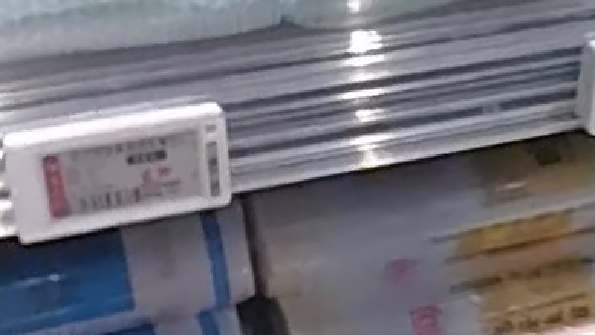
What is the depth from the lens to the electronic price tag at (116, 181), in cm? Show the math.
Edges: (8, 188), (229, 147)
Real size across the line of sight ≈ 7.2 cm
Size in the image = √((229 − 8)² + (188 − 147)²) = 225 px
Focal length ≈ 1060 px
Depth = focal length × real size / size in the image = 1060 × 7.2 / 225 = 33.9 cm
